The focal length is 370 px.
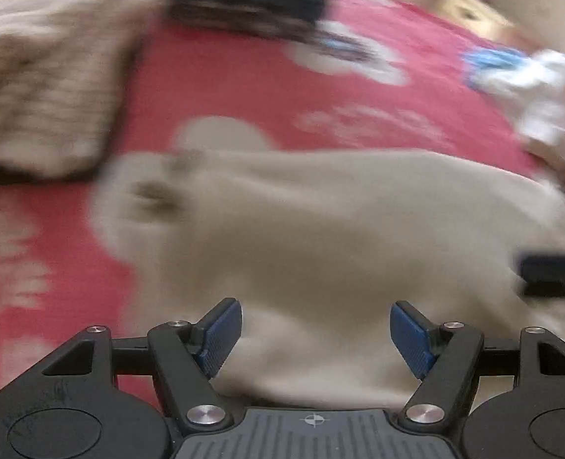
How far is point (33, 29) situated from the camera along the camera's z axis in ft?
0.65

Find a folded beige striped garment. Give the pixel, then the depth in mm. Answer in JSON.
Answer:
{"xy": [18, 88], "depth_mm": 198}

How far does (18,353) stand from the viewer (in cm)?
16.7

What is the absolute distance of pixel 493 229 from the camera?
27.7 cm

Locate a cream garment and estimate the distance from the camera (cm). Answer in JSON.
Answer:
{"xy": [315, 236], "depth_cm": 23.7}

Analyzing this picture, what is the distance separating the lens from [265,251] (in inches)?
8.90

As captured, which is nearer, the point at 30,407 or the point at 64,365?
the point at 30,407

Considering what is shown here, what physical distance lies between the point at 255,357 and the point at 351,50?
0.50 meters

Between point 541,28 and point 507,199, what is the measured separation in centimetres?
174.5

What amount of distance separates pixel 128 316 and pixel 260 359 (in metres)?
0.08

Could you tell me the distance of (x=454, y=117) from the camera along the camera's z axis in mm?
480

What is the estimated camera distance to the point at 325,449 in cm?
5.2

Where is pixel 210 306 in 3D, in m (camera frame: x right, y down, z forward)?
(-0.042, 0.044, 0.210)

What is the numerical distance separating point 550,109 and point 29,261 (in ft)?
2.52

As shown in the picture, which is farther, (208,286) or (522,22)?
(522,22)

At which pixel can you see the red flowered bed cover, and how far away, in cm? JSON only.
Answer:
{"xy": [235, 93], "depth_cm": 37.1}

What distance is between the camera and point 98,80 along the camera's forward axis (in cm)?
25.5

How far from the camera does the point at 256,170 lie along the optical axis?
0.853 ft

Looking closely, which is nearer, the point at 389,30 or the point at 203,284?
the point at 203,284

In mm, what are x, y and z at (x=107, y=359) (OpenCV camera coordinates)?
(-43, 32, 80)
